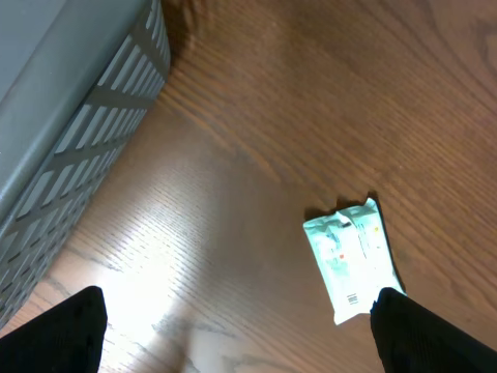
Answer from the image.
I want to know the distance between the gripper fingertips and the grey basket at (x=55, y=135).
About 3.2 inches

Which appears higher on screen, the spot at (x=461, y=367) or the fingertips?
The fingertips

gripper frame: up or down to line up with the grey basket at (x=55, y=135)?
Up

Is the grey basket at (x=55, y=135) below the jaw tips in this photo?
No

